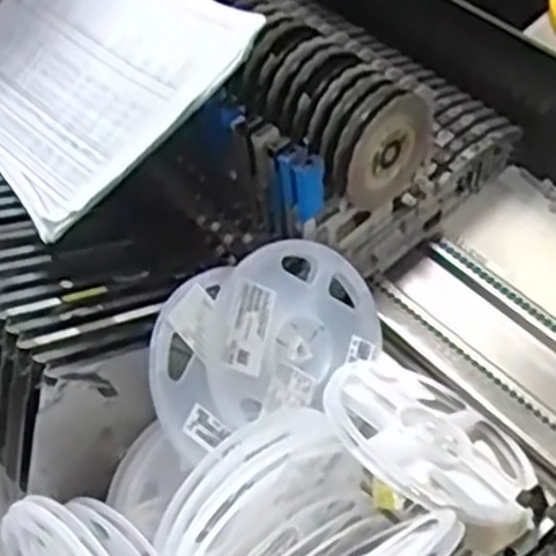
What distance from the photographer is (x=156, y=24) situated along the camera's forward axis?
76.3 cm

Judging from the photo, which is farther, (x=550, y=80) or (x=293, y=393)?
(x=550, y=80)

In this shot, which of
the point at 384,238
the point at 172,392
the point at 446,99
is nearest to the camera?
the point at 172,392

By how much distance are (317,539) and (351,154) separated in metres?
0.30

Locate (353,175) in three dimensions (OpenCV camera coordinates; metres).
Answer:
(0.060, -0.082, 0.725)

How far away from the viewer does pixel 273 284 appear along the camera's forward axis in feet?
2.27

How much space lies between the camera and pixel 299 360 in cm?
70.6

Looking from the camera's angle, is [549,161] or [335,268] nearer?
[335,268]

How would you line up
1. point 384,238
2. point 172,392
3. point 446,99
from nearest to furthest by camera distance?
point 172,392
point 384,238
point 446,99

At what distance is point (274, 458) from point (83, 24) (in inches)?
16.99

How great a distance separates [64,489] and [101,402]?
9.6 cm

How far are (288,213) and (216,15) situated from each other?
169 millimetres

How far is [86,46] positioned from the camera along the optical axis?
2.559ft

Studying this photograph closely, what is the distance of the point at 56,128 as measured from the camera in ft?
2.48

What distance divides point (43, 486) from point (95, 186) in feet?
0.76

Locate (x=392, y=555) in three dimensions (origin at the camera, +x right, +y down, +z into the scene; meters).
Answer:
(0.072, 0.174, 0.553)

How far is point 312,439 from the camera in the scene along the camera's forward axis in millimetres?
628

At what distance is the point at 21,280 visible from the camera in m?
0.68

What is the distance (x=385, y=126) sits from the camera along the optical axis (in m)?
0.73

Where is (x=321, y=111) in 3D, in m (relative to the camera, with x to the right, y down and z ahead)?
(0.035, -0.134, 0.735)

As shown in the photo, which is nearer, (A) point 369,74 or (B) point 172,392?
(B) point 172,392

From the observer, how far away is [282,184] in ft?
2.34

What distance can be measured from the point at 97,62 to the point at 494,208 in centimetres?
42.3
